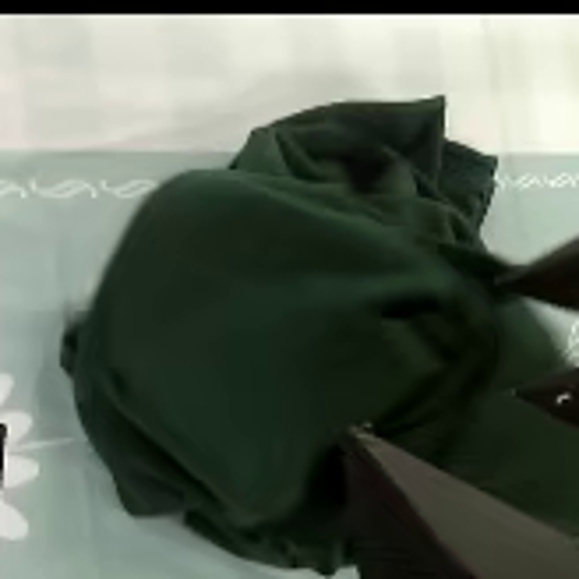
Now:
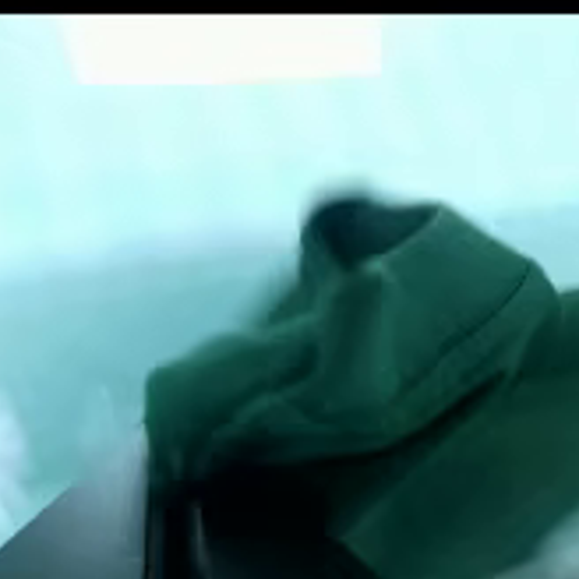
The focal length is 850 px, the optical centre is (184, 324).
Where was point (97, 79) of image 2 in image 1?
out of view
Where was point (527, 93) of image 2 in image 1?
out of view
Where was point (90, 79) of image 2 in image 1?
out of view
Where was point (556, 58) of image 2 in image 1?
out of view
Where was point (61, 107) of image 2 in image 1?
out of view
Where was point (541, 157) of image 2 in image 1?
out of view
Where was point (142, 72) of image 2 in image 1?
out of view
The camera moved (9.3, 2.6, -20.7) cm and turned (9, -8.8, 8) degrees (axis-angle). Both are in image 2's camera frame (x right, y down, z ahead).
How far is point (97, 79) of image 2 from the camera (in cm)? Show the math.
Match in image 1: out of view, so can't triangulate
Depth by eye ≈ 68.4 cm
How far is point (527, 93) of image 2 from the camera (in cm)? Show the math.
Match in image 1: out of view, so can't triangulate
Depth by eye ≈ 83.1 cm
